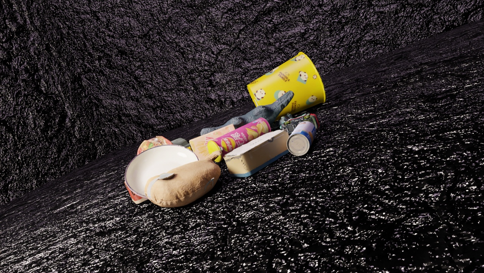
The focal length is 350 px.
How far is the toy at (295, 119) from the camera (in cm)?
117.0
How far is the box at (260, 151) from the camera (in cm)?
85.0
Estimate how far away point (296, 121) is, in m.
0.984
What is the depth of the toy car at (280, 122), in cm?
125.1
